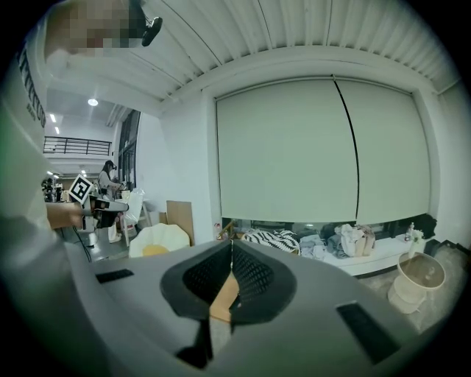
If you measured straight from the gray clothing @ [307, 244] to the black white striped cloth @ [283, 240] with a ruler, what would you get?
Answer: 0.621 m
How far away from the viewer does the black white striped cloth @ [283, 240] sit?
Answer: 0.816 m
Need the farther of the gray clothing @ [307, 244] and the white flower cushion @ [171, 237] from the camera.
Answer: The white flower cushion
